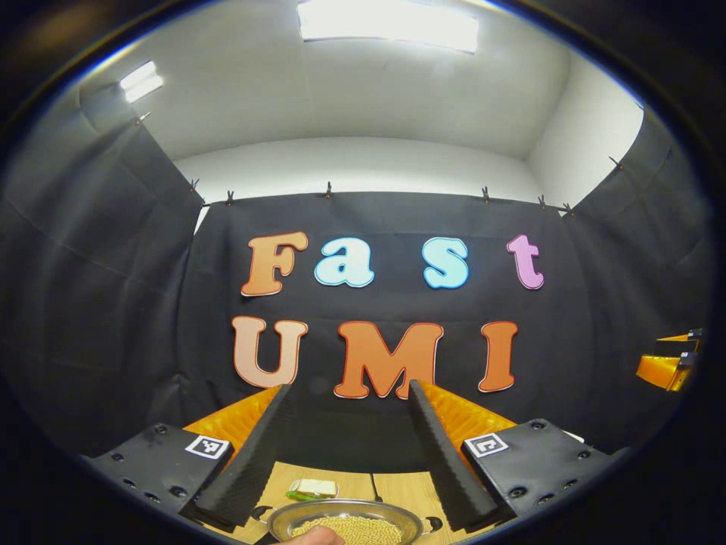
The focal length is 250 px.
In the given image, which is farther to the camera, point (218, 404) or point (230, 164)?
point (230, 164)

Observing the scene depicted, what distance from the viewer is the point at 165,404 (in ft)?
1.805

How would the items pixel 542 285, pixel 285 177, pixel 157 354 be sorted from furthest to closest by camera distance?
pixel 285 177 → pixel 542 285 → pixel 157 354

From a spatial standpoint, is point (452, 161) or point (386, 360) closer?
point (386, 360)

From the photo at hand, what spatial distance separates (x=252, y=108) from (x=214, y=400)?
10.259 ft

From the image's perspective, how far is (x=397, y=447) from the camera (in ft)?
2.035

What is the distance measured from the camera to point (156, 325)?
26.91 inches

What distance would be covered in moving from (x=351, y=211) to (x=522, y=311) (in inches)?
38.81

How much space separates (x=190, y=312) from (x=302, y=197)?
96.7cm

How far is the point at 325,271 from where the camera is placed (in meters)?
0.997

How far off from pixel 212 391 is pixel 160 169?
126.4 centimetres

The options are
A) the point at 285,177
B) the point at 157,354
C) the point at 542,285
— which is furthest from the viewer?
the point at 285,177

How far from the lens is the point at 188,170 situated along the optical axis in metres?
2.486

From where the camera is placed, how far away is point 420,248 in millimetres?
1042

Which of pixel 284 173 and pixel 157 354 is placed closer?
pixel 157 354

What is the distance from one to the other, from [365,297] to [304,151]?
235.0 cm

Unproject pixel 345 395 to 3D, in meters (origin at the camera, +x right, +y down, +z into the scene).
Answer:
(-0.050, 0.471, 0.719)

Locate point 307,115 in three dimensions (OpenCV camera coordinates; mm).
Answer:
(-602, -2089, 2211)

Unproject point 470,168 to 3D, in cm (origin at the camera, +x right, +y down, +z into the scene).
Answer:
(119.4, -127.7, 222.6)

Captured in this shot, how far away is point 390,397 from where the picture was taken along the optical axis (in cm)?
71.6

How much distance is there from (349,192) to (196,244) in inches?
37.30

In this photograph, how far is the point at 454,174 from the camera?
7.067ft

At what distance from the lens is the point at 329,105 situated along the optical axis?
6.809 ft
